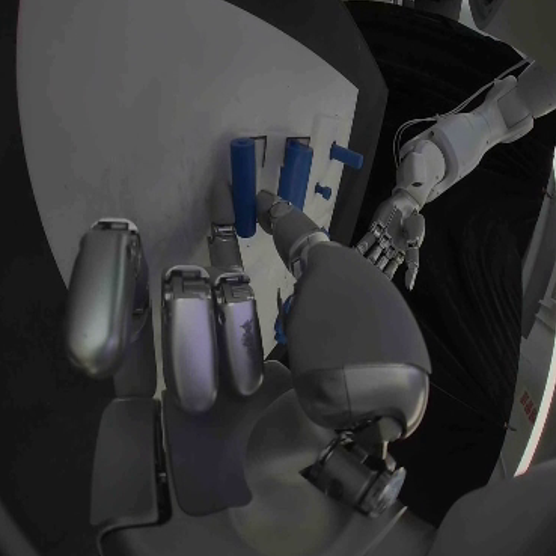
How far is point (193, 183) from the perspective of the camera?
0.11 metres

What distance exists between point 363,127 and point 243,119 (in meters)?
0.38

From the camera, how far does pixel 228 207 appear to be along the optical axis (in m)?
0.12

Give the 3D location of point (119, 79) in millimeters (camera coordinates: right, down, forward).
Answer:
(-65, -63, 49)

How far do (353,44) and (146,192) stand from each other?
317 millimetres

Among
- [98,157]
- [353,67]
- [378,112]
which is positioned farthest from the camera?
[378,112]

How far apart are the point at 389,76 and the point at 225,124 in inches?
55.53

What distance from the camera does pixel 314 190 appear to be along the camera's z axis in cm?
24.3

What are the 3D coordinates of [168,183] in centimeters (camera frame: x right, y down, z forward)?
(-5.8, -3.9, 9.2)

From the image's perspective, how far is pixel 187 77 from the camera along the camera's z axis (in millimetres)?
73

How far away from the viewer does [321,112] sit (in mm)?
194

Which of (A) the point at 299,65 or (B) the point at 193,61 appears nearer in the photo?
(B) the point at 193,61

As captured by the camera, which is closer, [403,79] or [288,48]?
[288,48]

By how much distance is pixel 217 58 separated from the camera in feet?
0.26

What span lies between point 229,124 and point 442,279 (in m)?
1.09

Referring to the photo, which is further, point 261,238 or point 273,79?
point 261,238

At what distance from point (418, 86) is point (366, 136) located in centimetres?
98.8

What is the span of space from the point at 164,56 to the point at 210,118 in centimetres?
3.9

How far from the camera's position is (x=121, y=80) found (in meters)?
0.05

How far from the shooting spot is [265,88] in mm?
118

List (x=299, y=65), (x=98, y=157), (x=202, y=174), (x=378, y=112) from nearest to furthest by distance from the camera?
(x=98, y=157) → (x=202, y=174) → (x=299, y=65) → (x=378, y=112)

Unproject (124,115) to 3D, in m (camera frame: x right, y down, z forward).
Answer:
(-0.065, -0.054, 0.058)

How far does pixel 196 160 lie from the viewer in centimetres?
10.1
